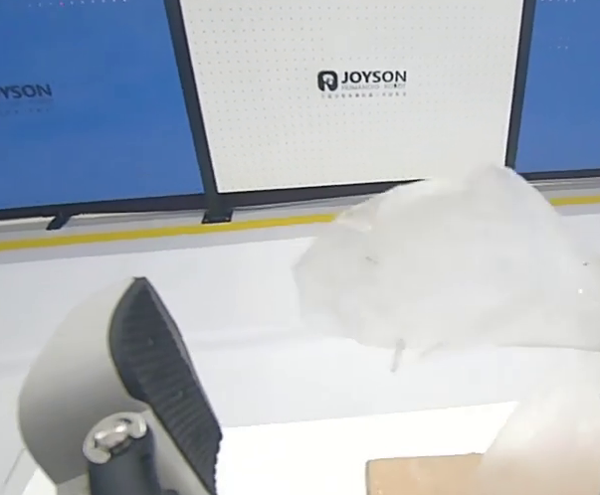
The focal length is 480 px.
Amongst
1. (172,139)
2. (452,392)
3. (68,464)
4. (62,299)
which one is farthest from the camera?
(172,139)

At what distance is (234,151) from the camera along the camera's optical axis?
2.380m

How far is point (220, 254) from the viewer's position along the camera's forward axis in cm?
217.2

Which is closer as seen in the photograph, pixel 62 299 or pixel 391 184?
pixel 62 299

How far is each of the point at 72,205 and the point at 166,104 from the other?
0.697m

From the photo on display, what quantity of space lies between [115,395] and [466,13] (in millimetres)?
2364

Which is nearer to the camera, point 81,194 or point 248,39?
point 248,39

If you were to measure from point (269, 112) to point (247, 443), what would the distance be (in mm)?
1986

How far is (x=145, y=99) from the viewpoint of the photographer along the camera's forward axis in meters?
2.264

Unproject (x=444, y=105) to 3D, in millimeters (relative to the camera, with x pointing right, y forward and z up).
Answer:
(690, 2265, 689)

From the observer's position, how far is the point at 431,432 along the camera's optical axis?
0.454 metres

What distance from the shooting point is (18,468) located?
4.196ft

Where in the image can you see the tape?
(444, 270)

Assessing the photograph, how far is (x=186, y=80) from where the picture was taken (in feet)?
7.284

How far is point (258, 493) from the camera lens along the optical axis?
1.401ft

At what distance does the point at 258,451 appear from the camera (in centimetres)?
46.8

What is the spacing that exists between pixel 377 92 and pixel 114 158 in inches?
49.03

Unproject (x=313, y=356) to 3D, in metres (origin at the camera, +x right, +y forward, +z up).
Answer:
(0.044, 1.523, -0.349)
